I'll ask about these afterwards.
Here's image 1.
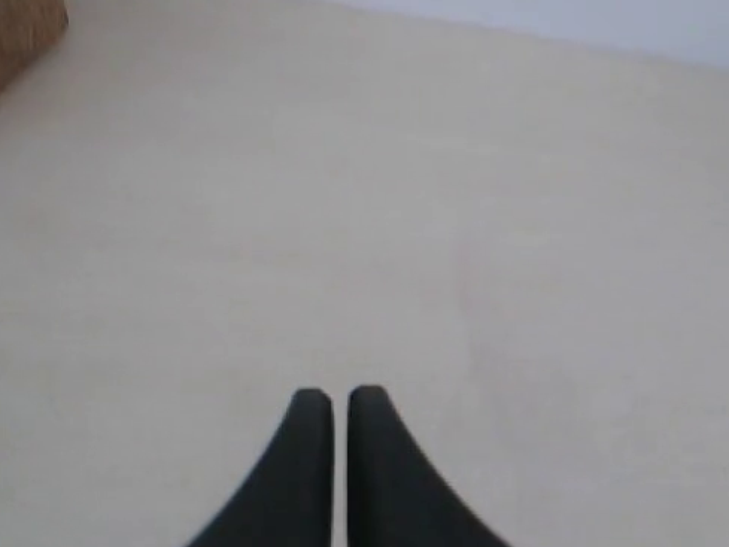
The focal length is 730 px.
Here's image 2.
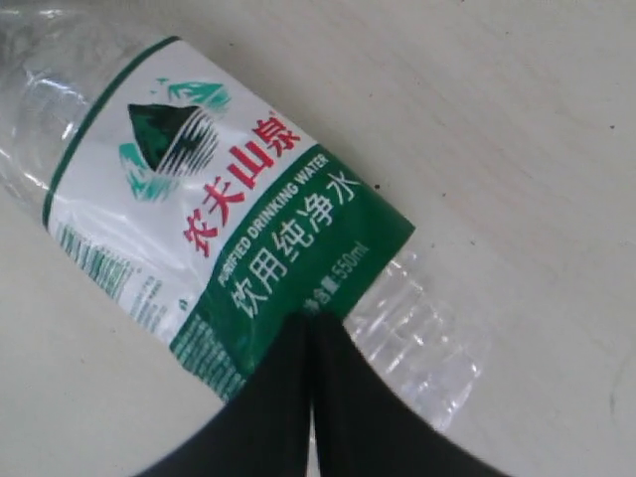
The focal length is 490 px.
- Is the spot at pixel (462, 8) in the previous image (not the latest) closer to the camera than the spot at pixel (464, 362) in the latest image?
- no
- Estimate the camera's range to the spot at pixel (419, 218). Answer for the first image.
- 19.3 inches
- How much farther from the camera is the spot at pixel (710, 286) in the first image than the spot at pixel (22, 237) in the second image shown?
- 11.8 inches
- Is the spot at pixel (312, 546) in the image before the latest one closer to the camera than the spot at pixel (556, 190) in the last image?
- yes
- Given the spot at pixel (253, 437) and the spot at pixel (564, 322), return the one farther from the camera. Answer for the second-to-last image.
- the spot at pixel (564, 322)
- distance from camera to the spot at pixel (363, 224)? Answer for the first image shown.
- 18.9 inches
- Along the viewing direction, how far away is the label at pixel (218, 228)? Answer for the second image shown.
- 4.8 inches
